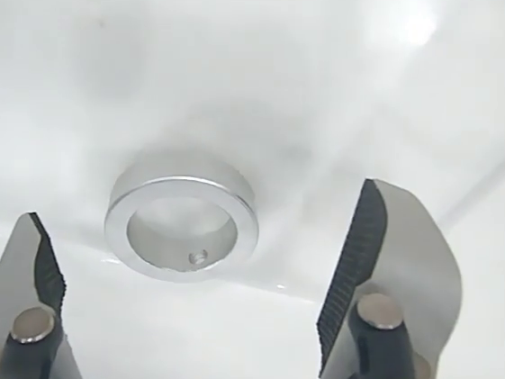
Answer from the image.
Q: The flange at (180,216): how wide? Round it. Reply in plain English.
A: I'd estimate 5 cm.
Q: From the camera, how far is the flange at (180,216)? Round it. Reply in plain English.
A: Roughly 17 cm.
